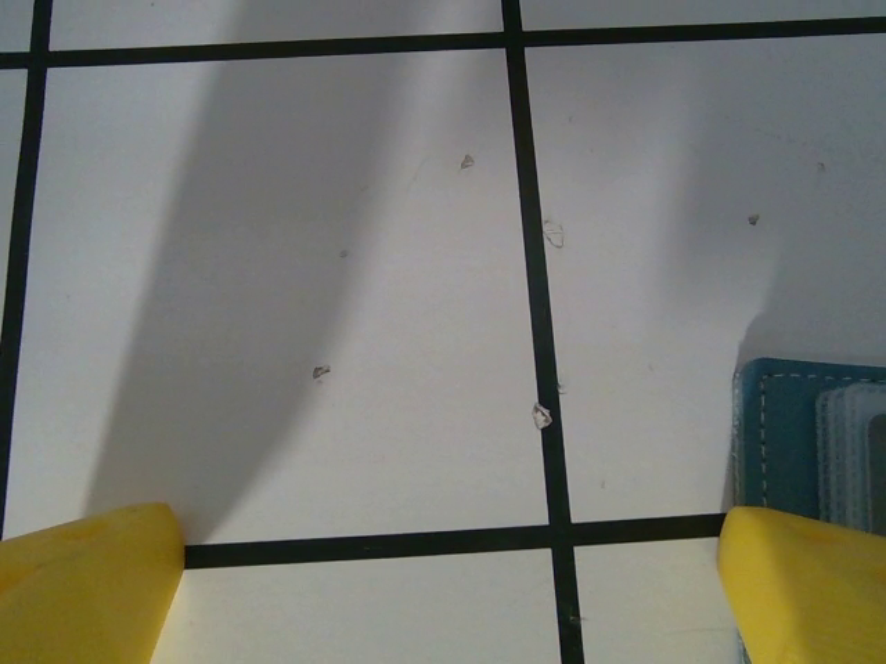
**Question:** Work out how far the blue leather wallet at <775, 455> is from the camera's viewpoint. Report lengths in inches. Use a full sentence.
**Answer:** Relative to the camera, the blue leather wallet at <775, 455> sits at a depth of 3.8 in.

